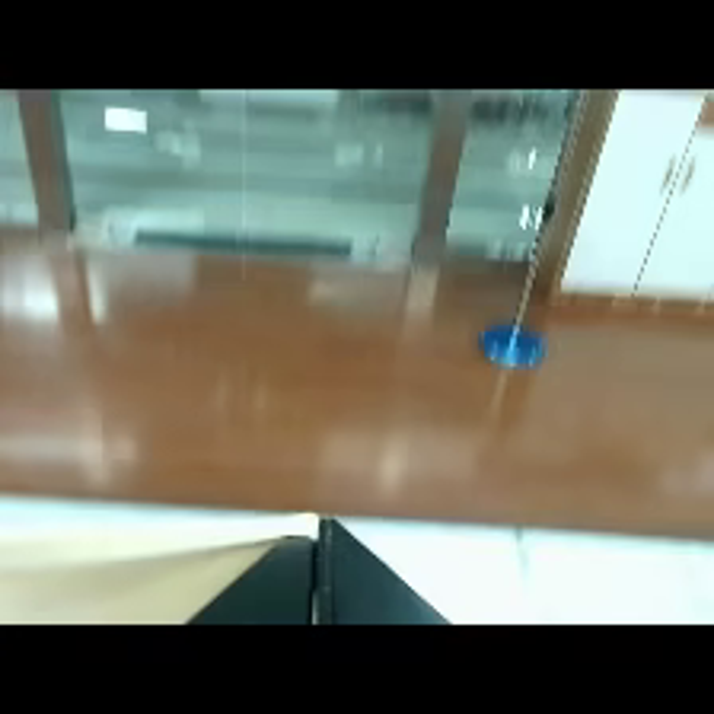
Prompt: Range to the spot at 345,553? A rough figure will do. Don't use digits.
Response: Seventeen centimetres

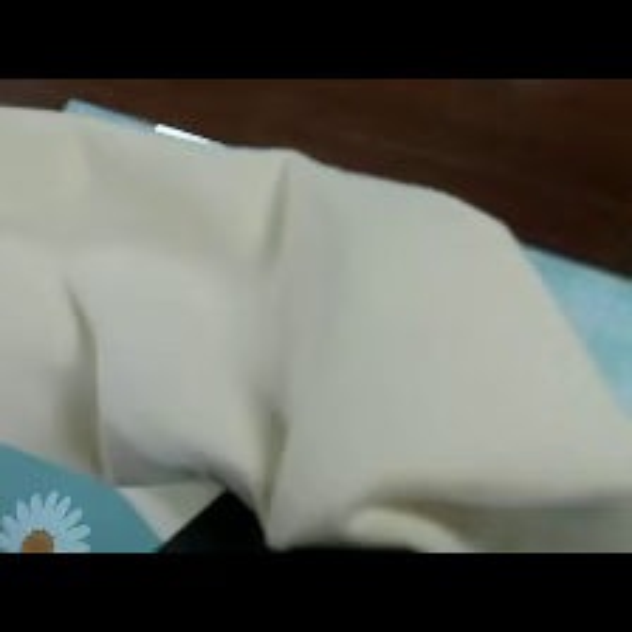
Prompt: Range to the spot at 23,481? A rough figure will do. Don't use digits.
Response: Seventy-one centimetres

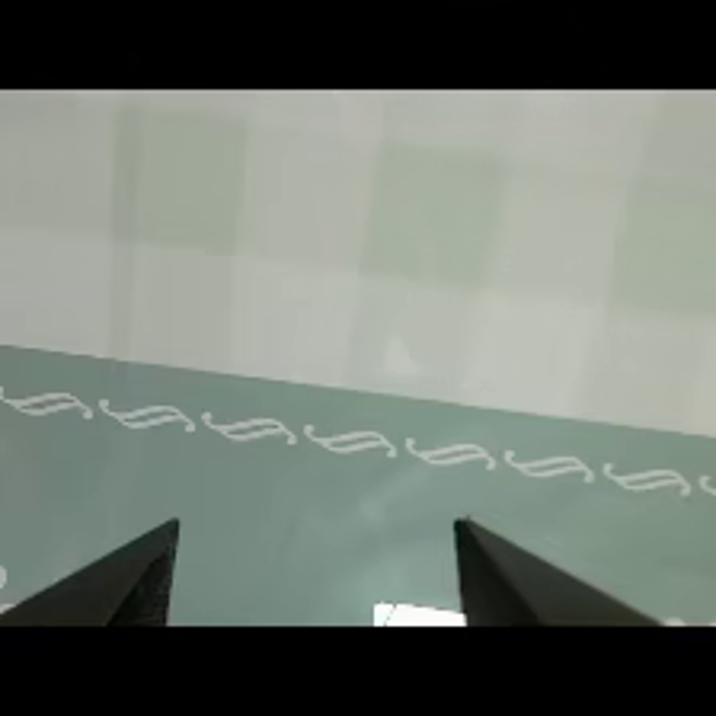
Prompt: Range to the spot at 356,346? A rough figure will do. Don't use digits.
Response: Twenty-seven centimetres

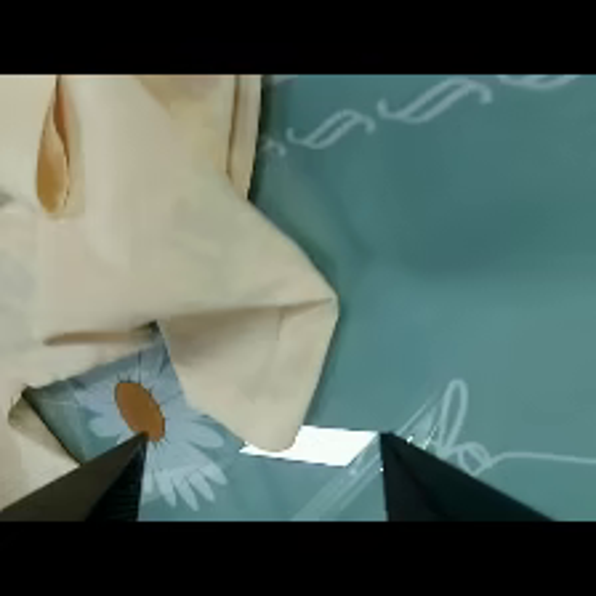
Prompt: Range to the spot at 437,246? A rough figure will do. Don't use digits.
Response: Twenty centimetres

